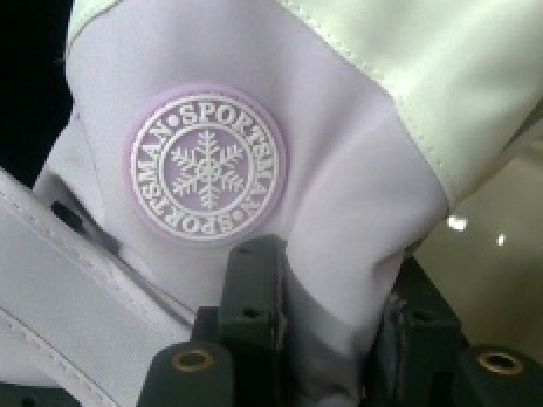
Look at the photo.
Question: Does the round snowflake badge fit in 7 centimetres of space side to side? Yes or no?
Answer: Yes.

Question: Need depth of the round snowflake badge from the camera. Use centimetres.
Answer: ~8.9 centimetres.

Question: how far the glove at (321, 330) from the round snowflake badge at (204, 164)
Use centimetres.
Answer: ~3.5 centimetres.

